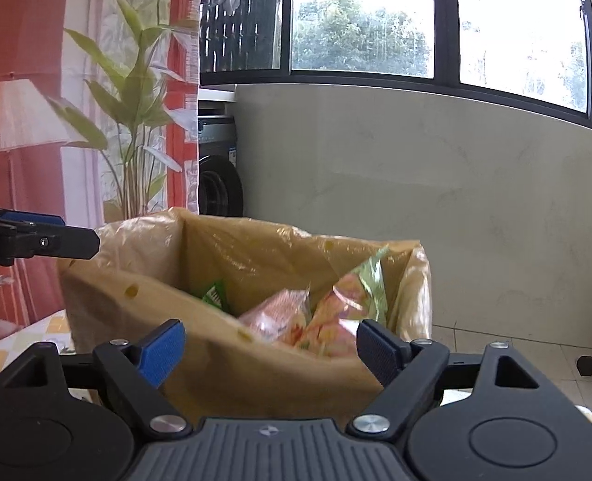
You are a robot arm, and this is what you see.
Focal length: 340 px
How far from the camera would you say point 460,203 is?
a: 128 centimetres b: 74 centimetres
a: 128 centimetres
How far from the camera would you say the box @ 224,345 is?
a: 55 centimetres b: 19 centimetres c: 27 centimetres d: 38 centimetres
b: 19 centimetres
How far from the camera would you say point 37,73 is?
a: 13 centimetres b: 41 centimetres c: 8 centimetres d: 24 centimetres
b: 41 centimetres
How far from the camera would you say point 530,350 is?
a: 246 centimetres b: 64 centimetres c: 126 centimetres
c: 126 centimetres
